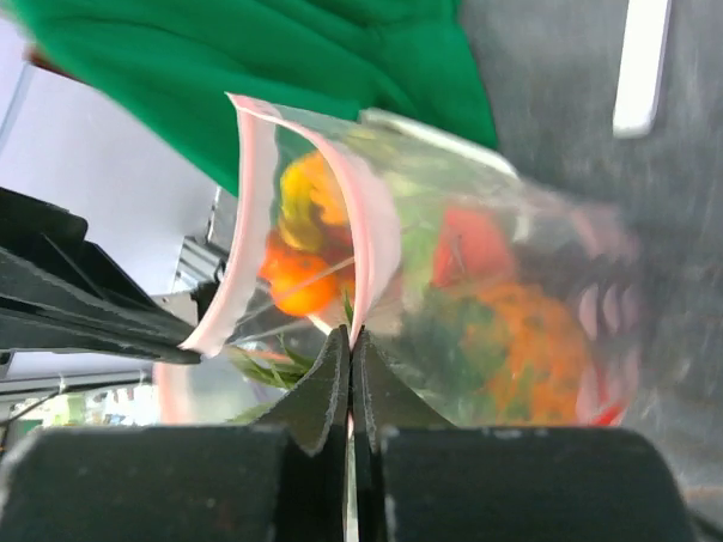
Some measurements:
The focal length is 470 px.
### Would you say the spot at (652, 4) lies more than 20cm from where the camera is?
Yes.

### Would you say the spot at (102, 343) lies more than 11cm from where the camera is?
Yes.

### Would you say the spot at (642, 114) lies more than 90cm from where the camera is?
No.

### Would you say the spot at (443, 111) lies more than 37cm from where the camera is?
Yes.

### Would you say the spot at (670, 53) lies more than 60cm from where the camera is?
No.

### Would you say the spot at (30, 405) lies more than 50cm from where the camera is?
Yes.

